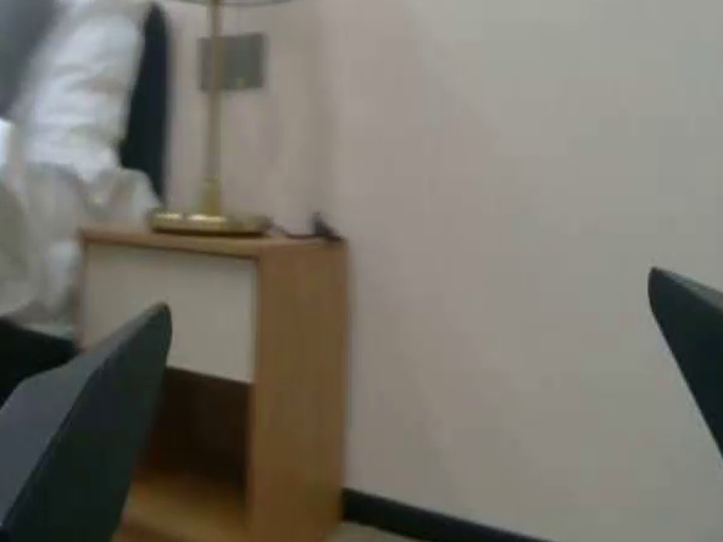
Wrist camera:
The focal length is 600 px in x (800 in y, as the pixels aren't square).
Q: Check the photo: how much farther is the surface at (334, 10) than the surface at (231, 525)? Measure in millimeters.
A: 169 millimeters.
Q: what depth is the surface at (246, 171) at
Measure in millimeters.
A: 1323 millimeters.
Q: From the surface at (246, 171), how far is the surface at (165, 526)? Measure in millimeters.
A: 575 millimeters.
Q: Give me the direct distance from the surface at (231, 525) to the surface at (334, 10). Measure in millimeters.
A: 771 millimeters.
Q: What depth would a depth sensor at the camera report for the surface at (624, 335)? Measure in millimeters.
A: 1021 millimeters.
